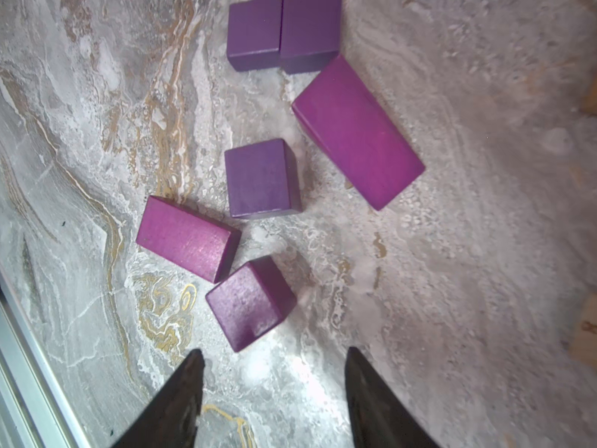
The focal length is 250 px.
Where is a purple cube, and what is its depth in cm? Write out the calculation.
Pixel: (249, 302)
Opposite edges: (232, 274), (269, 330)
Size in the image = sqrt((269 - 232)**2 + (330 - 274)**2) = 67 px
True size ~ 2.9 cm
Distance = focal length * true size / size in the image = 250 * 2.9 / 67 = 10.8 cm
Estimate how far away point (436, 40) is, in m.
0.121
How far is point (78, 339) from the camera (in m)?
0.183
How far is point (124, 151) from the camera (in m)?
0.177
